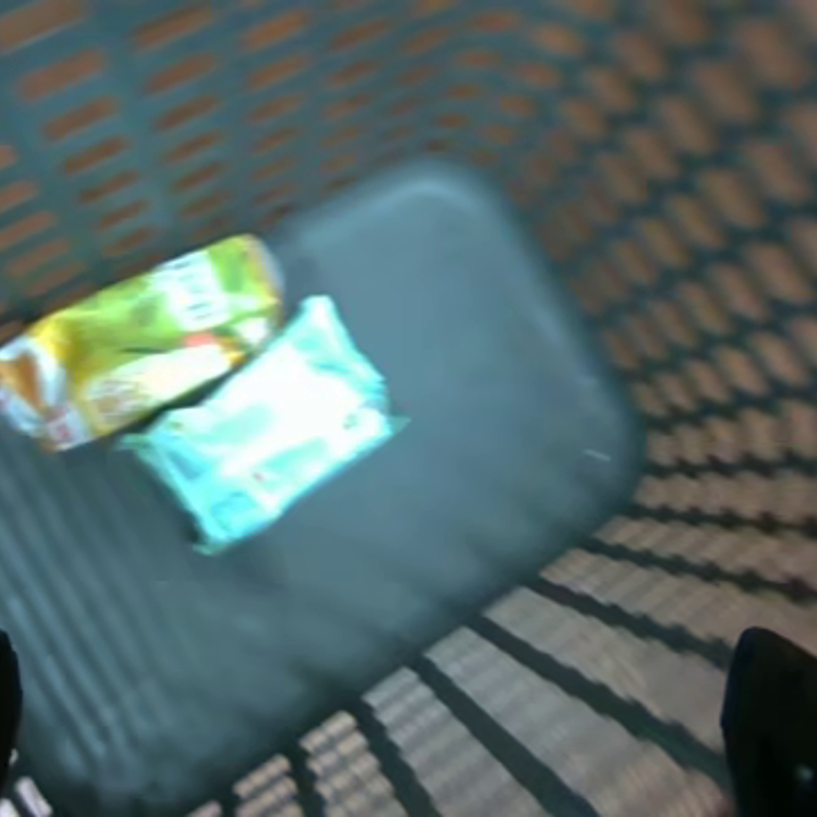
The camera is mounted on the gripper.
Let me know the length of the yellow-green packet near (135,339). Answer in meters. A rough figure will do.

Somewhere around 0.14 m.

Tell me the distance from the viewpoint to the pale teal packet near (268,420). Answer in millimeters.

It's roughly 360 mm from the lens.

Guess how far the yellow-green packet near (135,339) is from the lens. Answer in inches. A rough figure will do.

13 in.

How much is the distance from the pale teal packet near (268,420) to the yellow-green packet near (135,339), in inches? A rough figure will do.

About 3 in apart.

